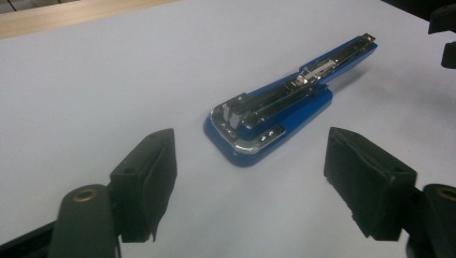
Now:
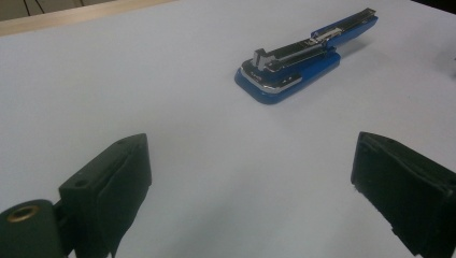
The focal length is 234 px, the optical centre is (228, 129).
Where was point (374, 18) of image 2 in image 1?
[373, 46]
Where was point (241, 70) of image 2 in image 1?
[211, 119]
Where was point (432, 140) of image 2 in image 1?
hidden
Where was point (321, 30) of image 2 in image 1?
[311, 63]
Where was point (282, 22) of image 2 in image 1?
[268, 40]
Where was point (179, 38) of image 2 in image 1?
[141, 63]
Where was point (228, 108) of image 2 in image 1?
[192, 173]
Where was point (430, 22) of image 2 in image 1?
[433, 42]
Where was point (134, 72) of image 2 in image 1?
[78, 117]
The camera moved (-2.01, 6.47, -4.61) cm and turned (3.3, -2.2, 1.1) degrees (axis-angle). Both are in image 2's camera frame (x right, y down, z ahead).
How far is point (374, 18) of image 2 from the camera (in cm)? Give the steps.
In image 1: (373, 46)
Lens distortion: small
Without the rotation = (373, 46) rotated by (-3.3, 2.2, -1.1) degrees = (381, 56)
Disparity in y = 56 - 18 = 38 px
Pixels from centre = 56 - 129 = -73 px
Depth = (focal length × move down - pixels from centre × move ahead) / disparity = (234 × 6.47 - (-73) × (-4.61)) / 38 = (1513.98 - 336.53) / 38 = 1177.45 / 38 = 31.0 cm
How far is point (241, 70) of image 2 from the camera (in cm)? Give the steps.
In image 1: (211, 119)
Lens distortion: small
Without the rotation = (211, 119) rotated by (-3.3, 2.2, -1.1) degrees = (220, 133)
Disparity in y = 133 - 70 = 63 px
Pixels from centre = 133 - 129 = 4 px
Depth = (focal length × move down - pixels from centre × move ahead) / disparity = (234 × 6.47 - 4 × (-4.61)) / 63 = (1513.98 - (-18.44)) / 63 = 1532.42 / 63 = 24.3 cm
